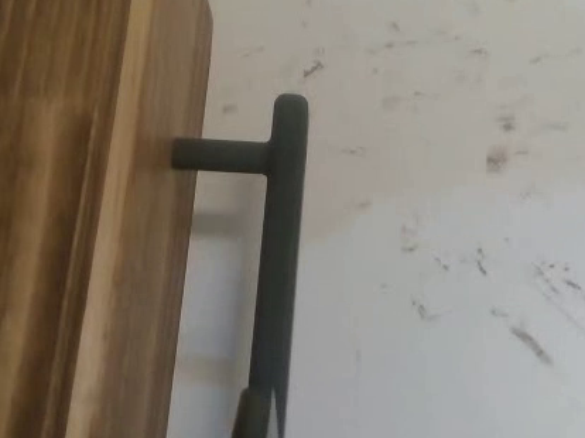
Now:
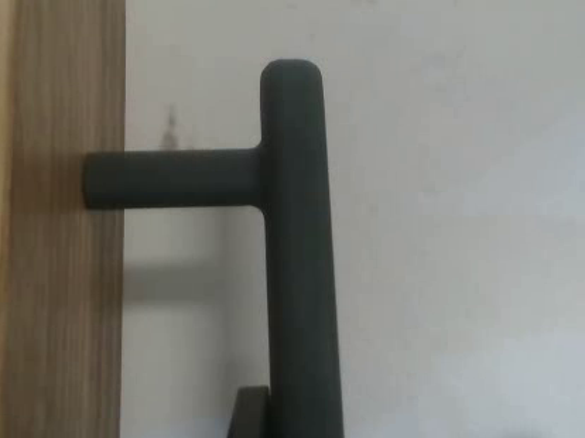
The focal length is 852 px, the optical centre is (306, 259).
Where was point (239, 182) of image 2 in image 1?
moved
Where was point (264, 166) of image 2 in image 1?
moved
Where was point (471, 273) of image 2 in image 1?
out of view
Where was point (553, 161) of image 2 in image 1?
out of view
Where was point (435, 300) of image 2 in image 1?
out of view
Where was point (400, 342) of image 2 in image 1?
out of view
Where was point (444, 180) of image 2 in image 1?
out of view
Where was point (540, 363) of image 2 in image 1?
out of view
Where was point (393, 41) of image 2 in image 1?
out of view
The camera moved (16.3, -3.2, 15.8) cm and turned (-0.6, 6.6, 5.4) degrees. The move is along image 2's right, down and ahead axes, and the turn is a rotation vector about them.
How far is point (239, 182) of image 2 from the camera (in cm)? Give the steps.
In image 1: it moved, so can't triangulate
Depth ≈ 18.3 cm
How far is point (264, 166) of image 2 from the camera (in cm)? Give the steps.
In image 1: it moved, so can't triangulate
Depth ≈ 18.4 cm
